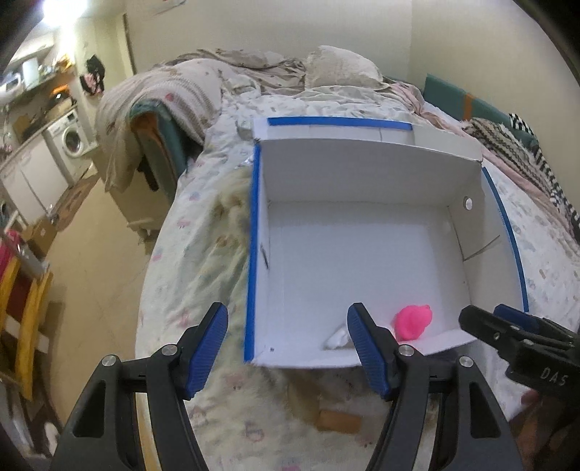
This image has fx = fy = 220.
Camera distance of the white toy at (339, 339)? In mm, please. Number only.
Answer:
244
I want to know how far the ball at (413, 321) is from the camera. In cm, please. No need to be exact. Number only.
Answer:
24
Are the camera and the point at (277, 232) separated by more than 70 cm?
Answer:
no
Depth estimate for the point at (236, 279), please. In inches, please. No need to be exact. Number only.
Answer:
12
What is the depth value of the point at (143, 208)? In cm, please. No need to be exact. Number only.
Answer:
81
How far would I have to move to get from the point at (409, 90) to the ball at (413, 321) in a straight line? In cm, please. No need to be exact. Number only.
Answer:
118
